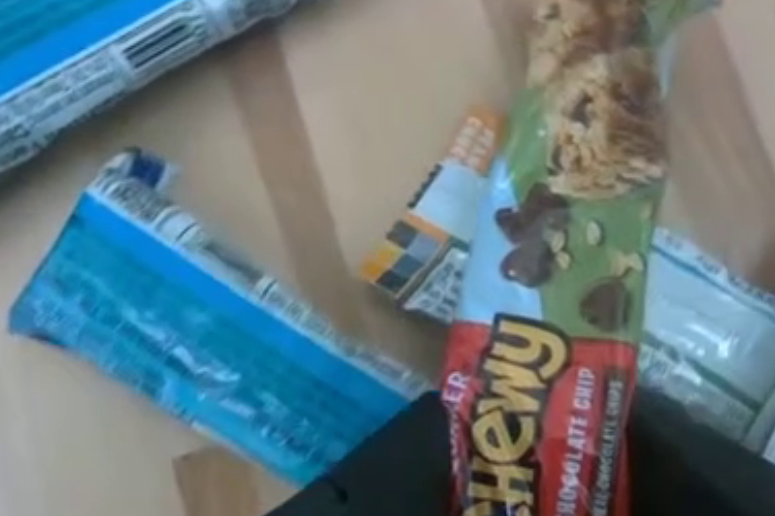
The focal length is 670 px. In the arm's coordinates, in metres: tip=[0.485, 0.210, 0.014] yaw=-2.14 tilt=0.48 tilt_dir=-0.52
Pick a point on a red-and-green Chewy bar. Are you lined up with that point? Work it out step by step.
Red-and-green Chewy bar: pixel (556, 300)
Going straight down, the gripper lands at: (537, 417)
Error right in the image ≈ 0.002 m
Error up in the image ≈ 0.017 m
Image right, in the arm's axes = (cos(yaw), sin(yaw)) = (cos(-2.14), sin(-2.14)) = (-0.539, -0.842)
Image up, in the arm's axes = (-sin(yaw), cos(yaw)) = (0.842, -0.539)
Move = error right × image right + error up × image up = 0.002 × (-0.539, -0.842) + 0.017 × (0.842, -0.539) = (0.013, -0.011) m
New position = tip + move = (0.485, 0.210) + (0.013, -0.011) = (0.498, 0.199) m
Length of the move = √(0.013² + (-0.011)²) = 0.017 m
Lined up (within 0.02 m)? 0.017 < 0.02, so yes
